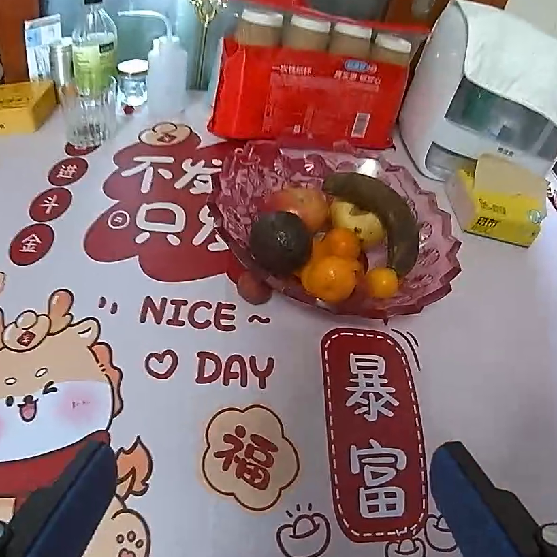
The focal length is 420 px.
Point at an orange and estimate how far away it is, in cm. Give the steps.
Location: (329, 278)
Edge pixels: (303, 275), (356, 283)
Size in the image = √((356 − 303)² + (283 − 275)²) = 54 px
Actual size ≈ 4.6 cm
Distance from the camera = focal length × actual size / size in the image = 420 × 4.6 / 54 = 35.8 cm
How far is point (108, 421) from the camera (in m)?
0.329
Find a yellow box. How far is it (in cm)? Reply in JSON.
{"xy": [16, 108], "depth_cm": 48.3}
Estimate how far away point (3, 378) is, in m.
0.327
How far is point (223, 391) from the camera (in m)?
0.363
